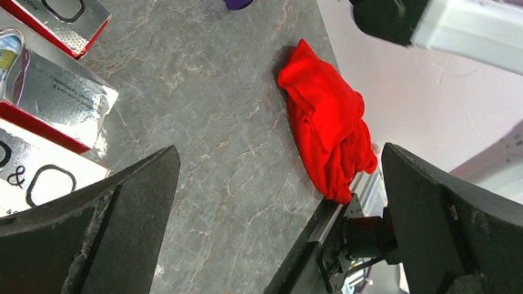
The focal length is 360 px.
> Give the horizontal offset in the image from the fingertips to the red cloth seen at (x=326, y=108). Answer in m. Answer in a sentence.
The off-center distance of the red cloth seen at (x=326, y=108) from the gripper centerline is 0.065 m to the right.
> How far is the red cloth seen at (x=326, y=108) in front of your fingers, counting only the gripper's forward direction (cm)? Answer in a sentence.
Looking down the gripper's axis, the fingertips are behind the red cloth seen at (x=326, y=108) by 25.7 cm.
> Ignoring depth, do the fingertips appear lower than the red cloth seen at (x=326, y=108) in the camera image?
Yes.
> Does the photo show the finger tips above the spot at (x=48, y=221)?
Yes.
